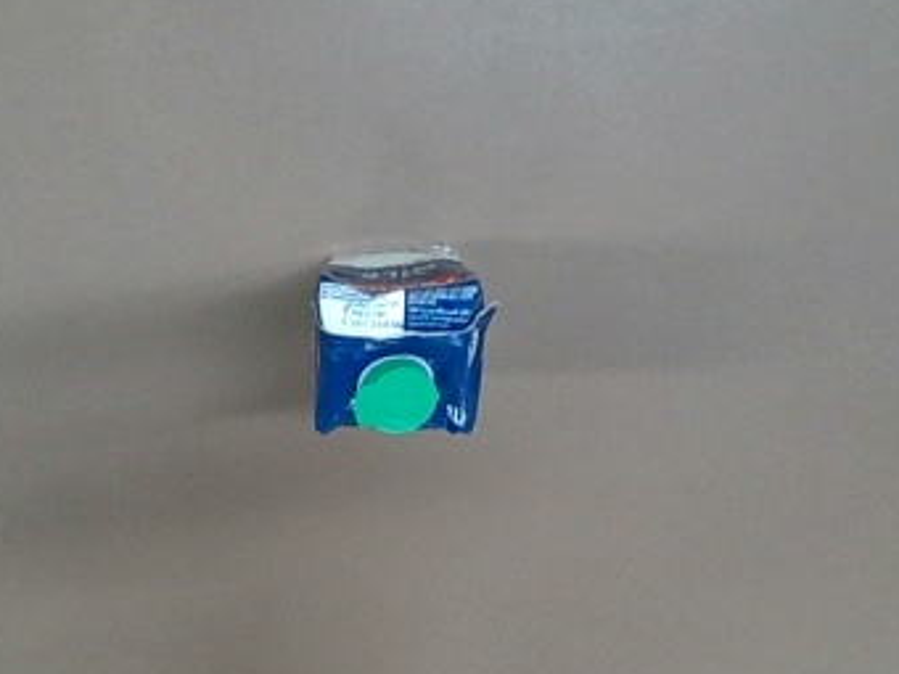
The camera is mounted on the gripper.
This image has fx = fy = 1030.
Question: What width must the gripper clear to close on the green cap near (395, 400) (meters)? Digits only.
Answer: 0.034

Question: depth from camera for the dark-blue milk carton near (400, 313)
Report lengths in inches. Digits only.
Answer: 16.4

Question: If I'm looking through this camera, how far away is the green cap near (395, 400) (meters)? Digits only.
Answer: 0.420

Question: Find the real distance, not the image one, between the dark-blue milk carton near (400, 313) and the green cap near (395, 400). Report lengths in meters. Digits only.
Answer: 0.036

